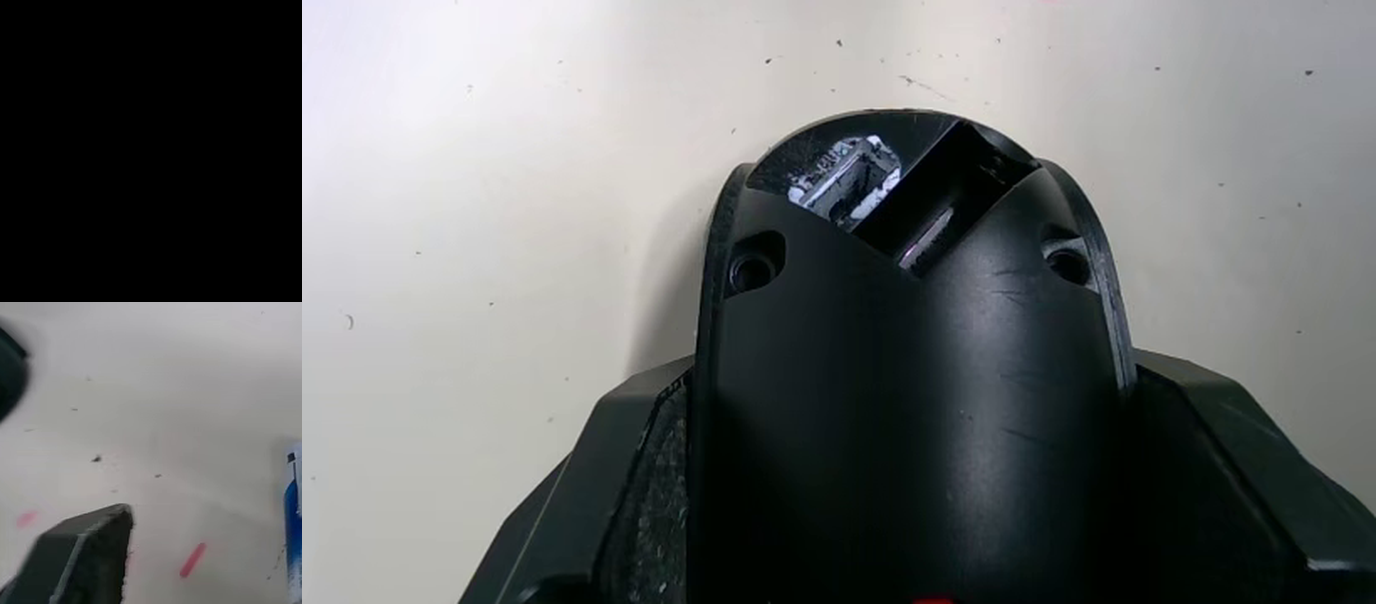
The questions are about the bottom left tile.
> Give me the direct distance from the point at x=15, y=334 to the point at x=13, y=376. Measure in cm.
3.2 cm
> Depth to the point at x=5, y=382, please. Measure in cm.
19.6 cm
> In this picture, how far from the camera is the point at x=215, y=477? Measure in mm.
153 mm
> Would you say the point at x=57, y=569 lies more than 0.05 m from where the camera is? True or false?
True
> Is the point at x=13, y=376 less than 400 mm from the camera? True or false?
True
